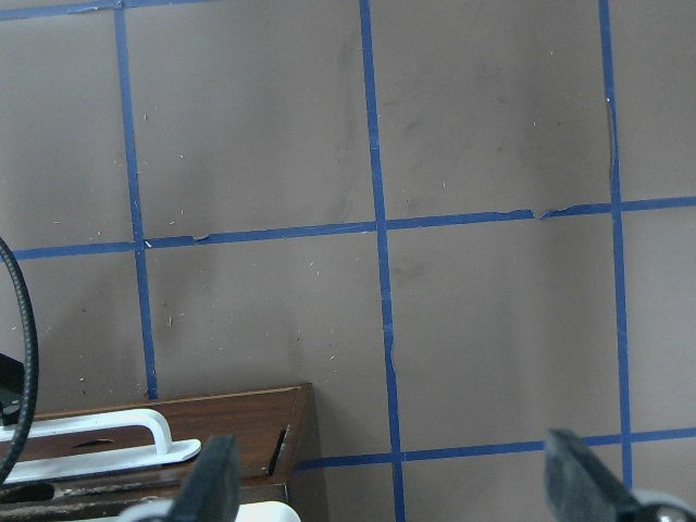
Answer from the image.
The range from the camera to the spot at pixel <601, 383> is 52.0 cm.
In camera coordinates, the spot at pixel <402, 462> has a depth of 52.3 cm.
The segment joining the spot at pixel <33, 382> and the spot at pixel <321, 473> has a length of 29.4 cm.
Taking depth into account, the spot at pixel <402, 462> and the spot at pixel <381, 27> are 44.1 cm apart.
In camera coordinates, the spot at pixel <125, 223> has a depth of 50.9 cm.
The distance from the camera to the spot at pixel <561, 289> is 51.4 cm.
The spot at pixel <381, 27> sits deeper in the scene than the spot at pixel <33, 382>, by 15.7 cm.
